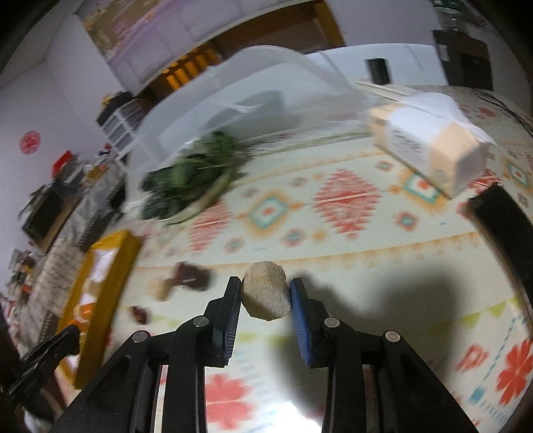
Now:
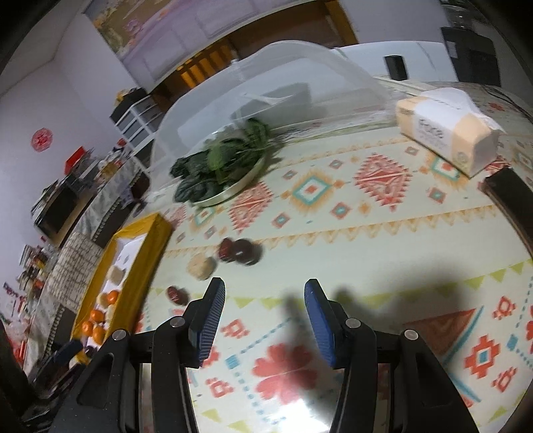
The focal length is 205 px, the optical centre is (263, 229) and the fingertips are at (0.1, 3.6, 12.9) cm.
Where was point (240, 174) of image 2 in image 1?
[200, 191]
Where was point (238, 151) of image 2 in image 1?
[200, 167]
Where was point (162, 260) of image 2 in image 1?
[129, 277]
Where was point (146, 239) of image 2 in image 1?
[115, 257]
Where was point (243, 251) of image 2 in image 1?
[195, 278]
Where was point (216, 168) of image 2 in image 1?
[177, 185]
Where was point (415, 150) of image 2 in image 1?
[388, 165]
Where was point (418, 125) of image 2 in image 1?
[392, 136]
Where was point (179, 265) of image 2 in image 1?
[143, 284]
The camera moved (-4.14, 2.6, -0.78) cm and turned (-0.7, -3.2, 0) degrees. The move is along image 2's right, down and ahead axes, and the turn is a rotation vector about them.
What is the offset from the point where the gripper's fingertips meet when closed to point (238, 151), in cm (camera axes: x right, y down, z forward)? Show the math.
Match in image 1: (200, 167)
Lens distortion: too large to triangulate
Depth ~ 30.5 cm
Right of the camera ~ -3.9 cm
Down from the camera ~ -12.5 cm
From the fingertips = (right, down, depth) - fingertips = (-3.9, -12.5, 30.5) - (0.1, 3.6, 12.9) = (-4.0, -16.1, 17.6) cm
Between the fingers? no
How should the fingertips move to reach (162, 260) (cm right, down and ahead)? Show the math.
Match in image 1: (129, 277)
Lens distortion: too large to triangulate
Depth ~ 31.4 cm
Right of the camera ~ -17.1 cm
Down from the camera ~ 5.2 cm
From the fingertips = (right, down, depth) - fingertips = (-17.1, 5.2, 31.4) - (0.1, 3.6, 12.9) = (-17.2, 1.6, 18.5) cm
Between the fingers? no
